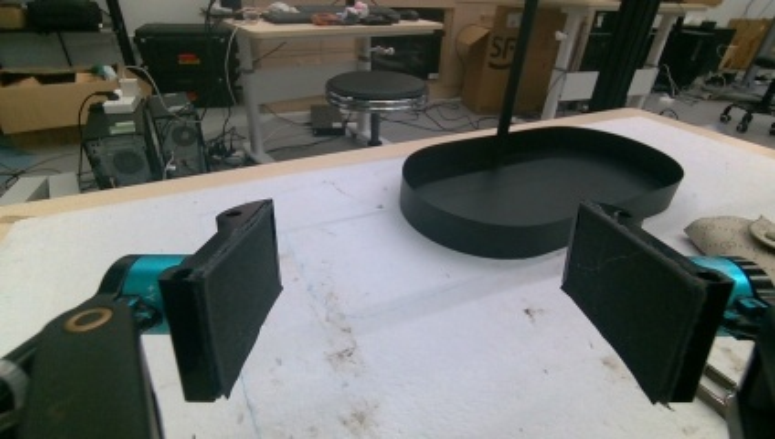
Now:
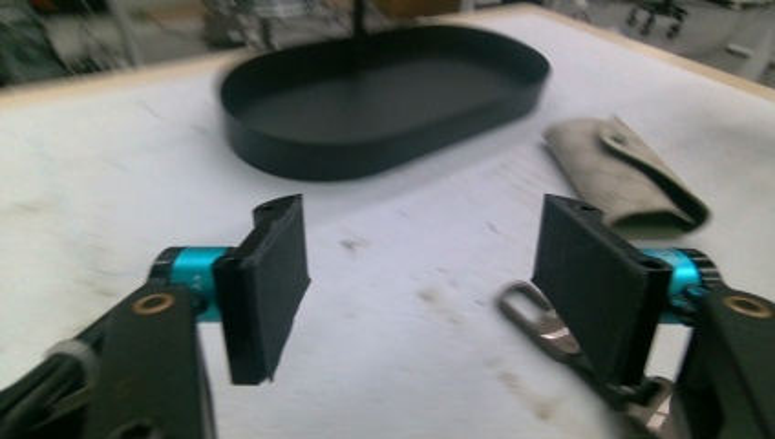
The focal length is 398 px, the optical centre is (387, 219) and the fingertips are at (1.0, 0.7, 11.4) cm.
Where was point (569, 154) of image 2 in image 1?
[719, 249]
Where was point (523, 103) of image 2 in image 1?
[660, 201]
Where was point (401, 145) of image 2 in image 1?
[560, 230]
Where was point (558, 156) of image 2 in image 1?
[705, 250]
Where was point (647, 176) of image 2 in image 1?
out of view
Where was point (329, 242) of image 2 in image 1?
[513, 309]
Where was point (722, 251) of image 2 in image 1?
out of view
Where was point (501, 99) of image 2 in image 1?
[640, 196]
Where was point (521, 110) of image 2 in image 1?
[659, 207]
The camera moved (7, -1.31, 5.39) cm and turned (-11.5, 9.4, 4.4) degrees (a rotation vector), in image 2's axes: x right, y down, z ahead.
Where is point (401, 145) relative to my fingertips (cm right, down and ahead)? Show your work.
Same point in image 1: (560, 230)
Lens distortion: small
Corrected for the turn = (560, 230) rotated by (11.5, -9.4, -4.4) degrees = (486, 140)
Shift in x = 486 - 401 = 85 px
Pixels from centre = 486 - 387 = 99 px
Depth = (focal length * move right - pixels from centre * move ahead) / shift = (398 * 7 - 99 * 5.39) / 85 = (2786 - 533.61) / 85 = 2252.39 / 85 = 26.5 cm
Right of the camera = (x - centre x) * depth / focal length = (401 - 387) * 26.5 / 398 = 0.9 cm
Down from the camera = (y - centre y) * depth / focal length = (145 - 219) * 26.5 / 398 = -4.9 cm
From the fingertips = (right, down, depth) - fingertips = (0.9, -4.9, 26.5) - (1.0, 0.7, 11.4) = (-0.1, -5.6, 15.1) cm
Would closing now pinch that exact spot? no
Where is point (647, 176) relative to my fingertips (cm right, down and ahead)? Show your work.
Same point in image 1: out of view, so can't triangulate
Estimated depth ~ 24.3 cm
Right of the camera = (x - centre x) * depth / focal length = (647 - 387) * 24.3 / 398 = 15.9 cm
Down from the camera = (y - centre y) * depth / focal length = (176 - 219) * 24.3 / 398 = -2.6 cm
From the fingertips = (right, down, depth) - fingertips = (15.9, -2.6, 24.3) - (1.0, 0.7, 11.4) = (14.9, -3.3, 12.9) cm
Would closing now pinch that exact spot? no
